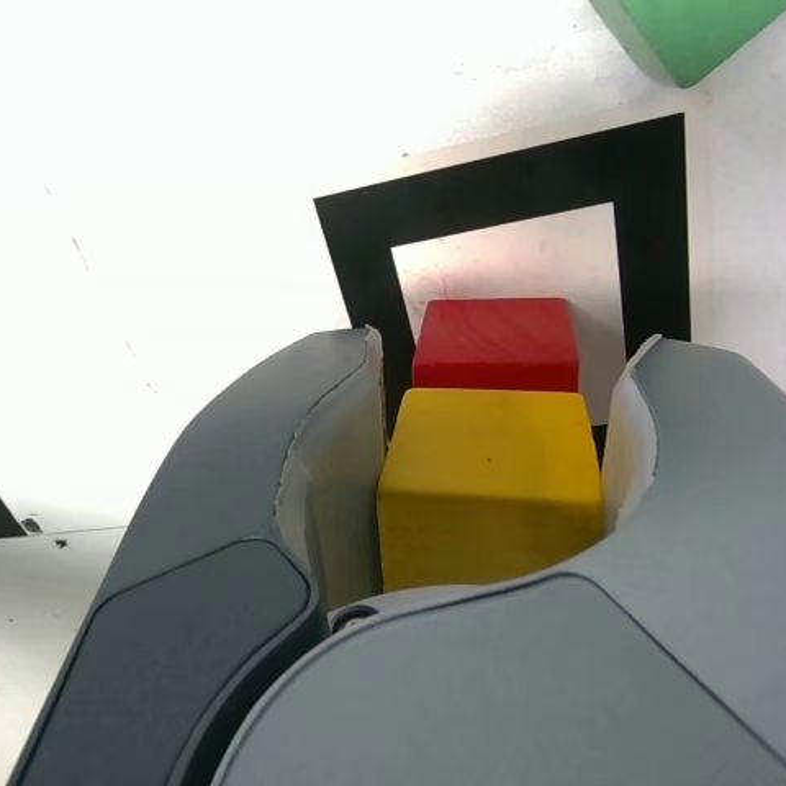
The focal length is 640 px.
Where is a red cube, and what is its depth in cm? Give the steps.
Position in the image: (480, 344)
Edges: (420, 340), (576, 345)
Span in the image = √((576 − 420)² + (345 − 340)²) = 156 px
Real span ≈ 3.9 cm
Distance = focal length × real span ÷ span in the image = 640 × 3.9 ÷ 156 = 16.0 cm
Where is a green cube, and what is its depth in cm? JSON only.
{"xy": [677, 40], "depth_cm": 11.4}
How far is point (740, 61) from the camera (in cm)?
14.7
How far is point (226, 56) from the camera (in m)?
0.164
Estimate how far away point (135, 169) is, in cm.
18.3
